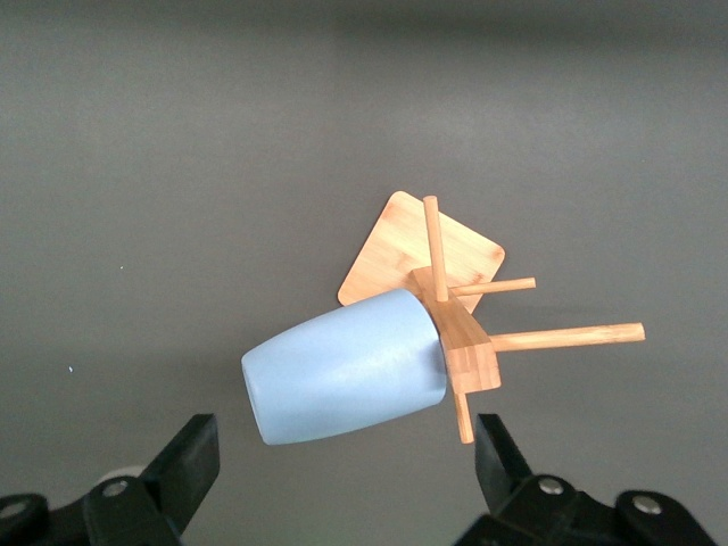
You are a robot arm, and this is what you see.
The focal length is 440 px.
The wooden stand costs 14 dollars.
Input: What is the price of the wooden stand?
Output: 14 dollars
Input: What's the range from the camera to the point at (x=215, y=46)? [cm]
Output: approximately 54.7 cm
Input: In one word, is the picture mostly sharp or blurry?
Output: Sharp
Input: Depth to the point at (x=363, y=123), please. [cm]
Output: approximately 55.2 cm
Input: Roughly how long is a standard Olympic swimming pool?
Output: An Olympic swimming pool is 50 metres long.
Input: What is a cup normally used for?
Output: A cup is normally used for holding drinks.
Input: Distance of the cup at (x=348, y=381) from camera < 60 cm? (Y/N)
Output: Y
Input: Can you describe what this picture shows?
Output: A light blue cup lies on its side against a wooden stand with several pegs on a grey surface, with black gripper fingers at the bottom edge.
